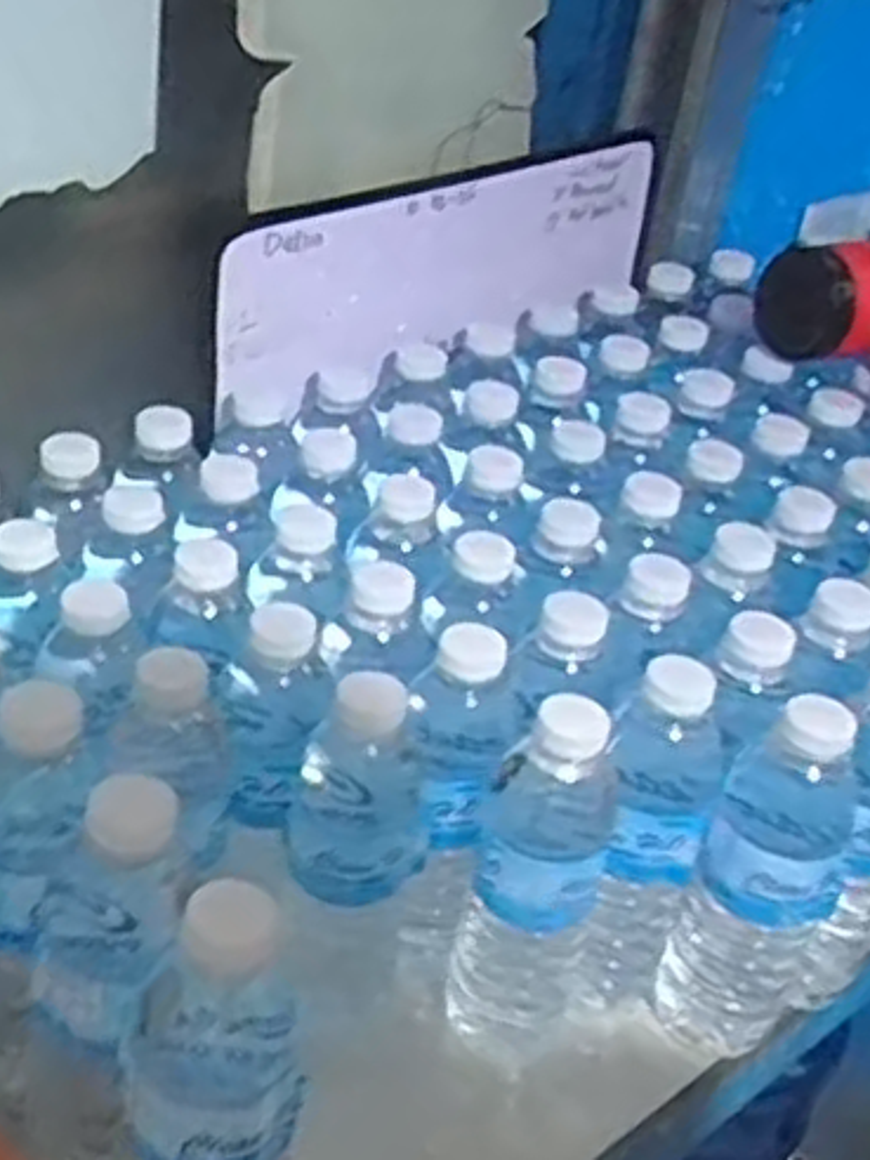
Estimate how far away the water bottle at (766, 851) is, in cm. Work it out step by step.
Edges: (832, 697), (702, 1048)
True span ≈ 18.2 cm
Apparent span = sqrt((832 - 702)^2 + (1048 - 697)^2) = 374 px
Focal length ≈ 1410 px
Distance from the camera = focal length * true span / apparent span = 1410 * 18.2 / 374 = 68.6 cm
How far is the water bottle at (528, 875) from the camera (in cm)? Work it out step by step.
Edges: (578, 694), (492, 1055)
True span ≈ 17.6 cm
Apparent span = sqrt((578 - 492)^2 + (1055 - 694)^2) = 371 px
Distance from the camera = focal length * true span / apparent span = 1410 * 17.6 / 371 = 66.9 cm
